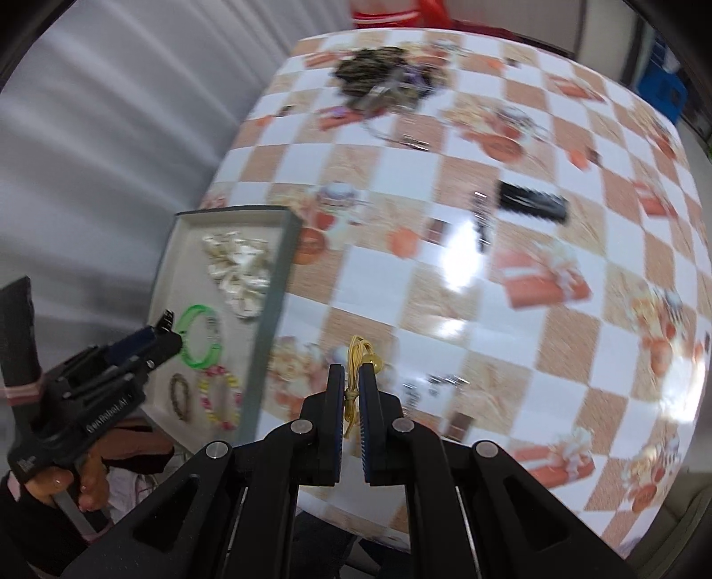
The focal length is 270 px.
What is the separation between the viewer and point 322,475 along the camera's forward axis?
0.063m

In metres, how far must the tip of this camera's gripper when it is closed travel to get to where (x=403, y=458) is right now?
0.064

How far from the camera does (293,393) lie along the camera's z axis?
0.255 m

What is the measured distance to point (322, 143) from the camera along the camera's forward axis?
0.994ft

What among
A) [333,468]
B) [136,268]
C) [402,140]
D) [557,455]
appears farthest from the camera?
[136,268]

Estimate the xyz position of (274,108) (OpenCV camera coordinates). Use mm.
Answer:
(-121, -317, 351)

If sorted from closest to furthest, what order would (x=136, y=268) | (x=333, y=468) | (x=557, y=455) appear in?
(x=333, y=468) < (x=557, y=455) < (x=136, y=268)

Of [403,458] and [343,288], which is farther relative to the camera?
[343,288]

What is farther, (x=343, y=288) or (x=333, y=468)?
(x=343, y=288)

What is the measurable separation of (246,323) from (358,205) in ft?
0.564

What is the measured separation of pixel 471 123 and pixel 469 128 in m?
0.010

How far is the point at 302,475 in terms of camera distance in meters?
0.063

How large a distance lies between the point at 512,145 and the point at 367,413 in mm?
312

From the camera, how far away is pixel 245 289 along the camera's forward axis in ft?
0.867

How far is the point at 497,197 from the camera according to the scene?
227 millimetres

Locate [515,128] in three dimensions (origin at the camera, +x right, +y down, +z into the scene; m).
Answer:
(0.197, -0.206, 0.229)

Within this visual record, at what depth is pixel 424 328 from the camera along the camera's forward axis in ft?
0.756

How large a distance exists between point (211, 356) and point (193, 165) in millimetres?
499

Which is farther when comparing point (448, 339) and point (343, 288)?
point (343, 288)

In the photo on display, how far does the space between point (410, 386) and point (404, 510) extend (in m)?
0.123

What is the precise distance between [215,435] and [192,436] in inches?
1.86

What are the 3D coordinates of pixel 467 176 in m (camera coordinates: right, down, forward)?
(0.121, -0.130, 0.240)

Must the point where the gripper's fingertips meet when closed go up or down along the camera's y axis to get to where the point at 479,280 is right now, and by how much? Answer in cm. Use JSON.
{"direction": "up", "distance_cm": 5.7}

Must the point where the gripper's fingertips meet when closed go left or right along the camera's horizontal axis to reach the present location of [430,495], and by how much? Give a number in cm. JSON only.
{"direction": "right", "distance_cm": 1.7}

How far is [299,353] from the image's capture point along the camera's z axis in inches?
10.28

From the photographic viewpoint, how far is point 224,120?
1.678 ft

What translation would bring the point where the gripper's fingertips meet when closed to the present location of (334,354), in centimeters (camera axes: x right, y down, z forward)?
(-1.5, 1.1, 12.1)
